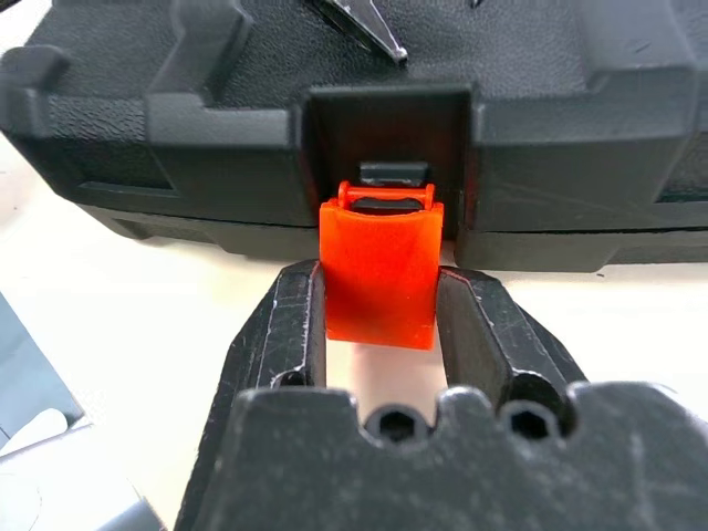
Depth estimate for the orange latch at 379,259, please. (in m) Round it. Approx. 0.10 meters.
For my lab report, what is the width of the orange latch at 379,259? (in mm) Approx. 27 millimeters.
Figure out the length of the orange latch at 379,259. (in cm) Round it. Approx. 4 centimeters.
